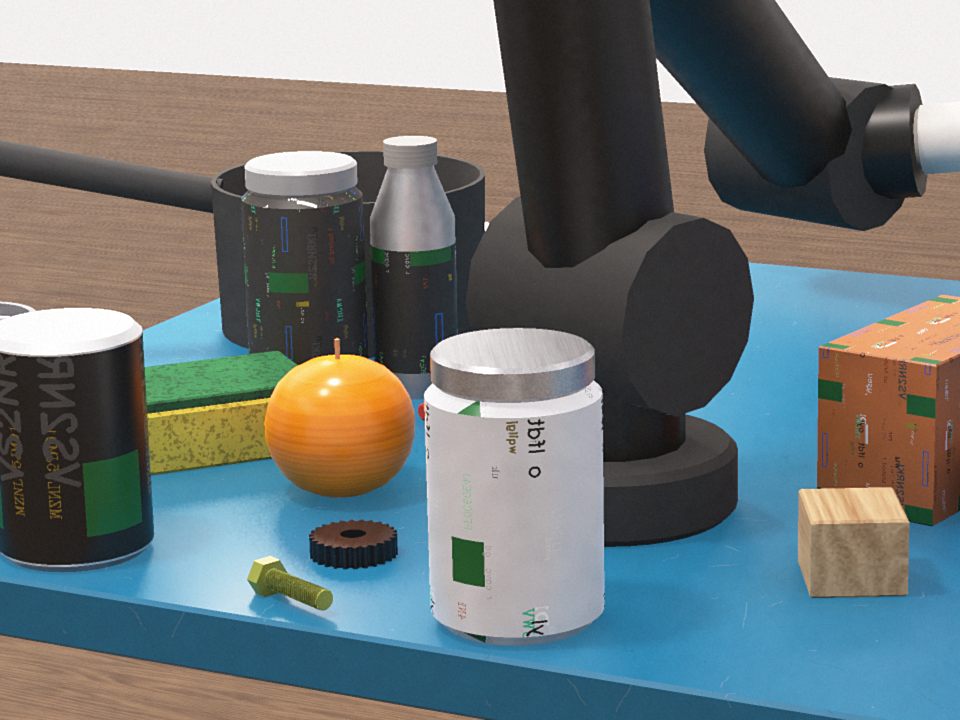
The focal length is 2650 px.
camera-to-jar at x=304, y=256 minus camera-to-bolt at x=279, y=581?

Approximately 0.27 m

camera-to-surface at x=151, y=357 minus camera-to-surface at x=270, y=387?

Approximately 0.22 m

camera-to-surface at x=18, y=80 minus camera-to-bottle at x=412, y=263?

Approximately 5.24 m

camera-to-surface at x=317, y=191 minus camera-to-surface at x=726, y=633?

Approximately 0.31 m

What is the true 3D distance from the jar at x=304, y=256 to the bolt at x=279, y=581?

Approximately 0.31 m

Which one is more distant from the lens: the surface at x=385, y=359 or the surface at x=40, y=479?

The surface at x=385, y=359

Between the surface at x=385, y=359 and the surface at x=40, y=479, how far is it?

Approximately 0.33 m

